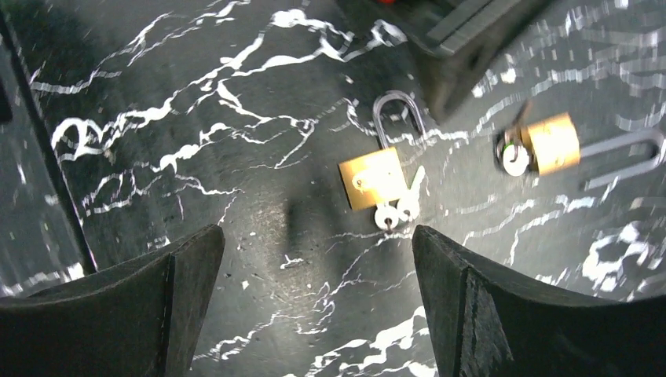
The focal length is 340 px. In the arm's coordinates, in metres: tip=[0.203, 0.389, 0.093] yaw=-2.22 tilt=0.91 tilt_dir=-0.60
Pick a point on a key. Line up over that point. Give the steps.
Key: pixel (408, 203)
Going straight down, the gripper lands at: (327, 222)
Gap right in the picture ≈ 0.052 m
Gap up in the picture ≈ 0.012 m
Picture right, in the arm's axes = (cos(yaw), sin(yaw)) = (cos(-2.22), sin(-2.22)) = (-0.605, -0.797)
Picture up, in the arm's axes = (-sin(yaw), cos(yaw)) = (0.797, -0.605)
Move = gap right × picture right + gap up × picture up = 0.052 × (-0.605, -0.797) + 0.012 × (0.797, -0.605) = (-0.022, -0.049) m
New position = tip + move = (0.203, 0.389) + (-0.022, -0.049) = (0.181, 0.340) m
Length of the move = √((-0.022)² + (-0.049)²) = 0.054 m
Lined up before the move (within 0.02 m)? 0.054 ≥ 0.02, so no
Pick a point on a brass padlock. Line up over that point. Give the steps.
Brass padlock: pixel (373, 177)
Going straight down, the gripper lands at: (327, 222)
Gap right in the picture ≈ 0.030 m
Gap up in the picture ≈ 0.029 m
Picture right, in the arm's axes = (cos(yaw), sin(yaw)) = (cos(-2.22), sin(-2.22)) = (-0.605, -0.797)
Picture up, in the arm's axes = (-sin(yaw), cos(yaw)) = (0.797, -0.605)
Move = gap right × picture right + gap up × picture up = 0.030 × (-0.605, -0.797) + 0.029 × (0.797, -0.605) = (0.005, -0.041) m
New position = tip + move = (0.203, 0.389) + (0.005, -0.041) = (0.208, 0.348) m
Length of the move = √(0.005² + (-0.041)²) = 0.041 m
Lined up before the move (within 0.02 m)? 0.041 ≥ 0.02, so no
